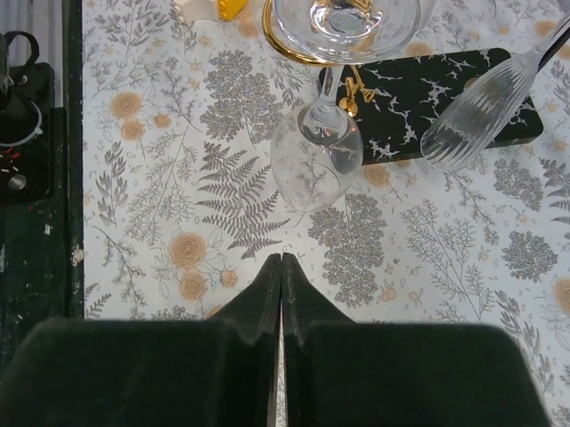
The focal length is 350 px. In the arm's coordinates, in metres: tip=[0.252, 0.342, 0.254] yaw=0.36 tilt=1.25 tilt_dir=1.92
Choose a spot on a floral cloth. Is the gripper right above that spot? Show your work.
Floral cloth: pixel (184, 102)
Spot straight below the gripper: (277, 317)
Offset right in the image ~ -0.124 m
Offset up in the image ~ 0.267 m
Image right, in the arm's axes = (cos(yaw), sin(yaw)) = (cos(0.36), sin(0.36)) = (0.936, 0.352)
Image up, in the arm's axes = (-sin(yaw), cos(yaw)) = (-0.352, 0.936)
Move = offset right * image right + offset up * image up = -0.124 * (0.936, 0.352) + 0.267 * (-0.352, 0.936) = (-0.210, 0.206) m
New position = tip + move = (0.252, 0.342) + (-0.210, 0.206) = (0.042, 0.548) m
Distance to move = sqrt((-0.210)**2 + 0.206**2) = 0.294 m
Lined up (within 0.02 m)? 0.294 >= 0.02, so no
